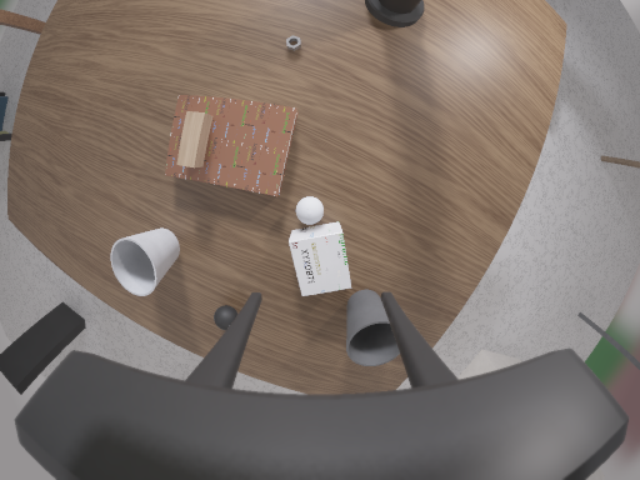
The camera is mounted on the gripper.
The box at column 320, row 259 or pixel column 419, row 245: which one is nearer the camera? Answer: The box at column 320, row 259
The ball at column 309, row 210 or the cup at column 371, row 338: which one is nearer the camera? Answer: The ball
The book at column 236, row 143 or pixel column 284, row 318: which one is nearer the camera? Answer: The book at column 236, row 143
